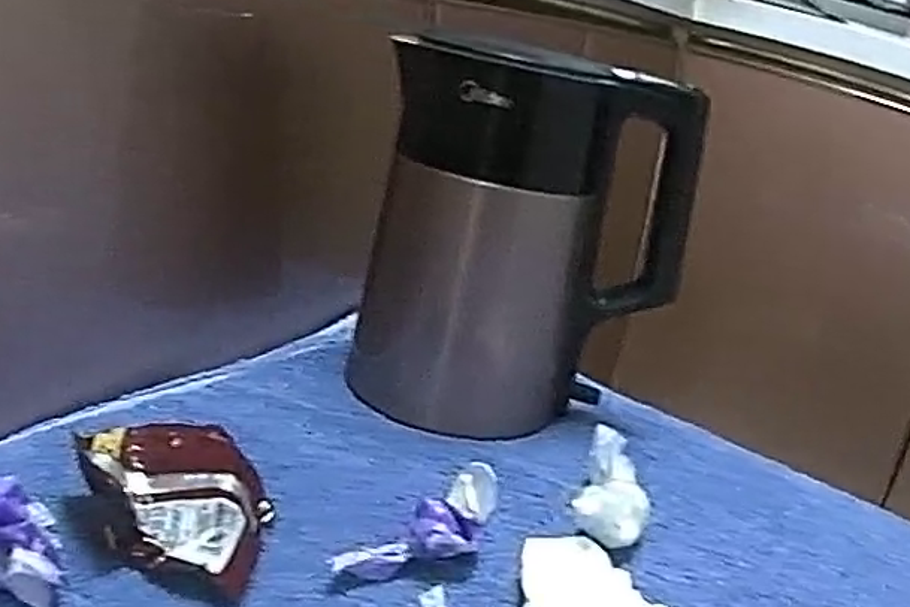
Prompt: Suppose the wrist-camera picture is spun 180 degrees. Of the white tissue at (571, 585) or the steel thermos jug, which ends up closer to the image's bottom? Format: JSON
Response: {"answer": "the steel thermos jug"}

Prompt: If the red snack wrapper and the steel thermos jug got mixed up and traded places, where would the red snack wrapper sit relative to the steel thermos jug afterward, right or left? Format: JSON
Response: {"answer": "right"}

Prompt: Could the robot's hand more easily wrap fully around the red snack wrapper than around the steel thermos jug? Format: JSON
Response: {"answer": "yes"}

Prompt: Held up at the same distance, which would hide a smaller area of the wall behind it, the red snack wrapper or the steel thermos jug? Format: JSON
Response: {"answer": "the red snack wrapper"}

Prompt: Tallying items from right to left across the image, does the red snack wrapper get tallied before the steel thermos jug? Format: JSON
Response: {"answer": "no"}

